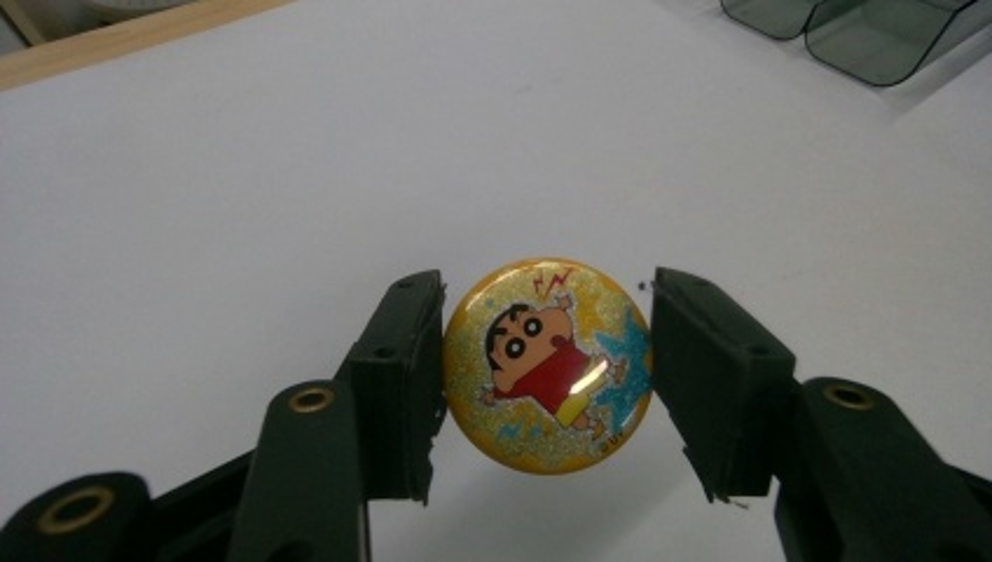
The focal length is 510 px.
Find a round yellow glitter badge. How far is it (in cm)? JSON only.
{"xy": [546, 336], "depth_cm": 9.0}
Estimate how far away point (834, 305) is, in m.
0.189
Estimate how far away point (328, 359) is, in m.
0.180
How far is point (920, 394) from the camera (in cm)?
16.7
